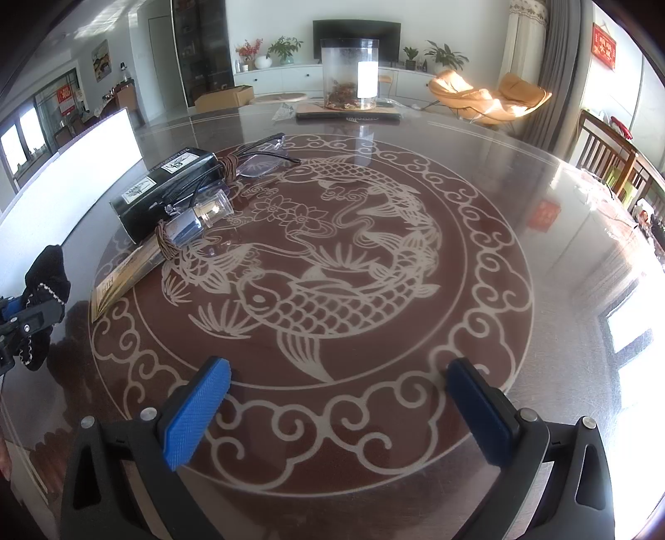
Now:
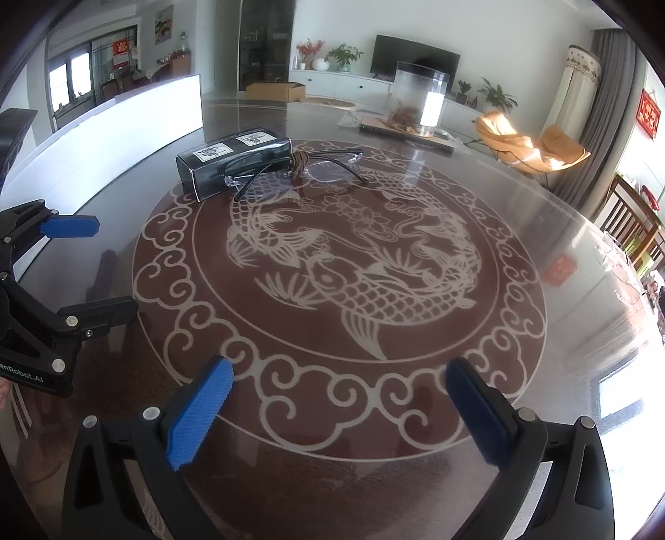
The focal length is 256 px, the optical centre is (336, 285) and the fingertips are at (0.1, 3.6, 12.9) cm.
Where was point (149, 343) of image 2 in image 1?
[112, 400]
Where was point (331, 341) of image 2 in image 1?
[269, 370]
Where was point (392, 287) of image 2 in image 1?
[333, 292]
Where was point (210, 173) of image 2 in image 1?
[138, 212]
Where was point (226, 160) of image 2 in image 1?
[150, 194]
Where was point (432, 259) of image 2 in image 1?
[380, 246]
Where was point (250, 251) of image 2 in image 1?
[183, 286]
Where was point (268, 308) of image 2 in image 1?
[204, 345]
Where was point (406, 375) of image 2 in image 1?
[358, 394]
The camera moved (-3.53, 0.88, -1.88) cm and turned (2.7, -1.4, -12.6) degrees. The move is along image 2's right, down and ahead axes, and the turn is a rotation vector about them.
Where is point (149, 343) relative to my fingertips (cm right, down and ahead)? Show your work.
Match in image 1: (112, 400)
Lens distortion: too large to triangulate
Depth by eye ≈ 11.4 cm
Right of the camera ≈ -10.7 cm
Down from the camera ≈ 3.3 cm
Offset = (right, down, depth) - fingertips = (-10.7, 3.3, 11.4) - (0.1, 3.6, 12.9) = (-10.8, -0.3, -1.5) cm
Between the fingers? no
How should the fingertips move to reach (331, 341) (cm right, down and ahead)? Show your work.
Match in image 1: (269, 370)
Lens distortion: small
With the camera's turn undone = (269, 370) rotated by (-2.7, 1.4, 12.6) degrees = (256, 367)
Parallax in x = 256 - 331 = -75 px
Pixels from centre = 256 - 336 = -80 px
Depth = (focal length · move right - pixels from centre · move ahead) / parallax = (256 · (-3.53) - (-80) · (-1.88)) / (-75) = (-903.68 - 150.4) / (-75) = -1054.08 / (-75) = 14.1 cm
Right of the camera = (x - centre x) · depth / focal length = (331 - 336) · 14.1 / 256 = -0.3 cm
Down from the camera = (y - centre y) · depth / focal length = (341 - 285) · 14.1 / 256 = 3.1 cm
Offset = (right, down, depth) - fingertips = (-0.3, 3.1, 14.1) - (0.1, 3.6, 12.9) = (-0.4, -0.5, 1.2) cm
Between the fingers? maybe
